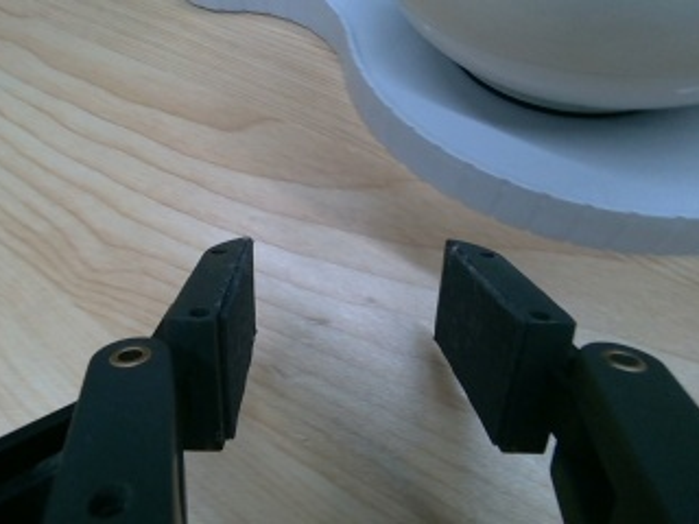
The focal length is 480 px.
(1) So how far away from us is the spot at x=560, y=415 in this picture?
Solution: about 75 mm
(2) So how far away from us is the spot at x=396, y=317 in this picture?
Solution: about 119 mm
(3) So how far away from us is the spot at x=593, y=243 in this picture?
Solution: about 128 mm
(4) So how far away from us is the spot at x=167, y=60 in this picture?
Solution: about 175 mm
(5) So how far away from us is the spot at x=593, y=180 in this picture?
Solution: about 125 mm
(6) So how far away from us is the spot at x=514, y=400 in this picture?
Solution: about 77 mm
